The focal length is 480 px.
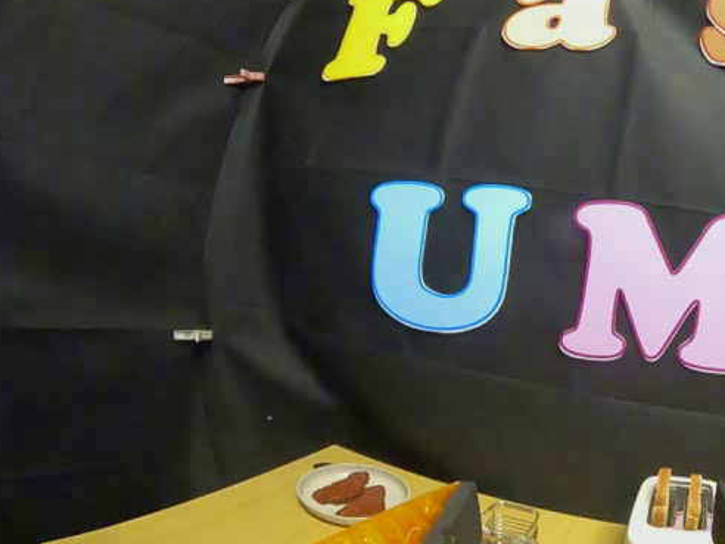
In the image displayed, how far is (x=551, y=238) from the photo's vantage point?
77.1cm

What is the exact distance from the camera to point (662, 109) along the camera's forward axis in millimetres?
673

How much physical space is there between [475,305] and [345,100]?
24.87 inches

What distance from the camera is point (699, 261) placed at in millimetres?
621

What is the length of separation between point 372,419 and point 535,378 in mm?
407

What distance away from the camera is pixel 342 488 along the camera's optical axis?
79.6cm

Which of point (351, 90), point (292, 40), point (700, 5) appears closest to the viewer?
point (700, 5)

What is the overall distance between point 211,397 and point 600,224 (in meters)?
1.07

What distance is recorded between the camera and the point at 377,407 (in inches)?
38.91

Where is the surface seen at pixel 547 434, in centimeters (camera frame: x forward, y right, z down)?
(76.3, 30.5, 33.1)

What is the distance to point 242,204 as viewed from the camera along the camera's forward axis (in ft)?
4.06

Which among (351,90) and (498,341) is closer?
(498,341)

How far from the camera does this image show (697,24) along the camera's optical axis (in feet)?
2.10

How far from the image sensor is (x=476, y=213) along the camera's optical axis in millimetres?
858

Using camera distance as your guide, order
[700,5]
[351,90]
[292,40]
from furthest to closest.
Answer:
[292,40], [351,90], [700,5]

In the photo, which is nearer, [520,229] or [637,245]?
[637,245]

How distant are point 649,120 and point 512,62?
0.31m

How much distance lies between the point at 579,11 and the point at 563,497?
1101 millimetres

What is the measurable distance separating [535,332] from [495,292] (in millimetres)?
108

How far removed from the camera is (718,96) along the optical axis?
2.018 ft

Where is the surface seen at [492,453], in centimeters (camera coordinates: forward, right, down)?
(82.8, 21.9, 38.9)

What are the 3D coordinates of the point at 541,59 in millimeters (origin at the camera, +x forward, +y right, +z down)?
(815, 300, -479)

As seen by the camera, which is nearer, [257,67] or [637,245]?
[637,245]
